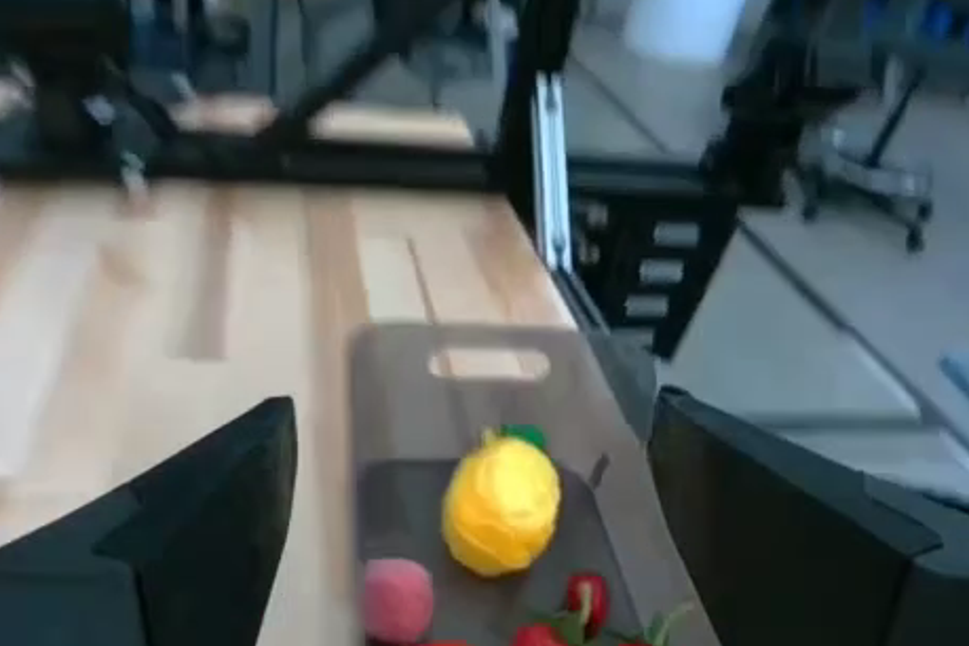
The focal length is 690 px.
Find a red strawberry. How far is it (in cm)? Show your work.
Pixel: (590, 592)
Endpoints: (585, 573), (585, 636)
Apparent span = 636 - 573 = 63 px
Real span ≈ 2.3 cm
Depth = focal length · real span / apparent span = 690 · 2.3 / 63 = 25.2 cm
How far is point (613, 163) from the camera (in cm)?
67.6
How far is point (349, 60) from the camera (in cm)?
53.1
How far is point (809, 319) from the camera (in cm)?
233.3
